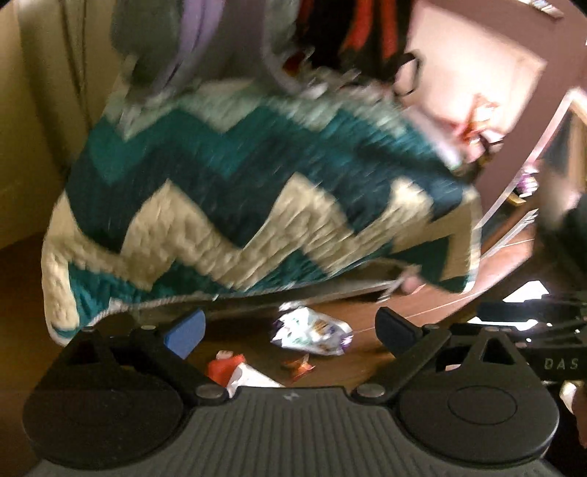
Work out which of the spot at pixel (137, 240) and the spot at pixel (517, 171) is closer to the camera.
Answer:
The spot at pixel (137, 240)
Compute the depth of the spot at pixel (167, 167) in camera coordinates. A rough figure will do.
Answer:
289 millimeters
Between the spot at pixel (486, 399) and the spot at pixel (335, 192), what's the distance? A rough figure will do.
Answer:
274 millimeters
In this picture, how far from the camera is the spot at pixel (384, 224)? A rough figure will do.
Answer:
336 millimeters
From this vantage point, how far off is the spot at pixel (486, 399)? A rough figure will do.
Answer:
43 millimeters
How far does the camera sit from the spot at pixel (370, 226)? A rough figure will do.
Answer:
332 millimeters
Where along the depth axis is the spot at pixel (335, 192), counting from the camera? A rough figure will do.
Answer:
301 millimeters
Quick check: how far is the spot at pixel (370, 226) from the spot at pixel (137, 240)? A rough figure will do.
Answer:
269 millimeters
